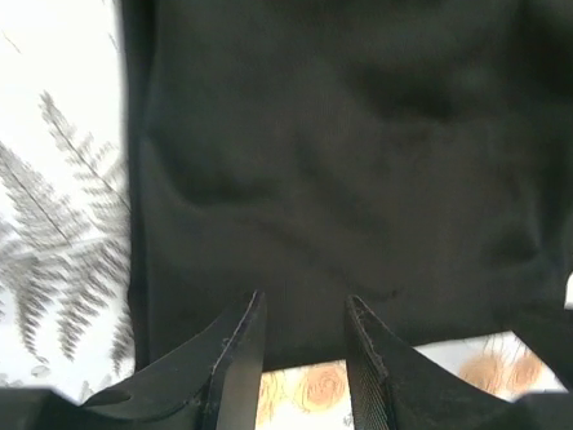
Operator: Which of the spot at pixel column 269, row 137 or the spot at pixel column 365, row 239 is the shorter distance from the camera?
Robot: spot at pixel column 269, row 137
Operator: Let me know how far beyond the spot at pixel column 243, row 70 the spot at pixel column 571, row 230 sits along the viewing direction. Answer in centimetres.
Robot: 9.3
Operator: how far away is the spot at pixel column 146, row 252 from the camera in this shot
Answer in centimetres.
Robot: 17.9
